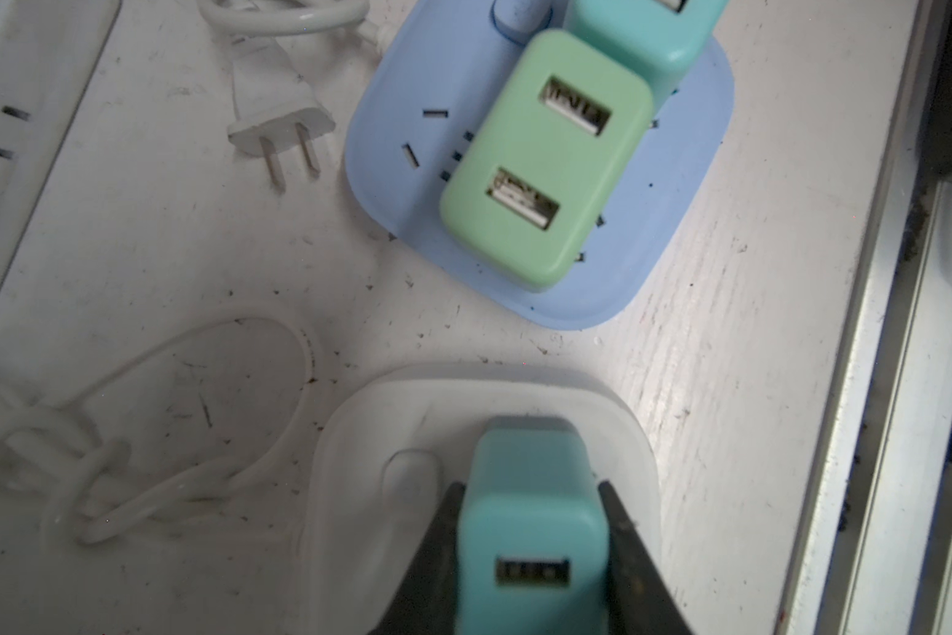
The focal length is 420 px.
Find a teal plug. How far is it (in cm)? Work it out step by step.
Location: (532, 527)
Endpoints: (458, 529), (609, 532)
Apparent span = sqrt((609 - 458)**2 + (532 - 529)**2) = 151 px
Real span ~ 2.6 cm
Depth = focal length * real span / apparent span = 420 * 2.6 / 151 = 7.2 cm
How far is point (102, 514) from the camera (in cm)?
13.3
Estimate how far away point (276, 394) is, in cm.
14.5
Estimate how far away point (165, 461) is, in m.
0.145
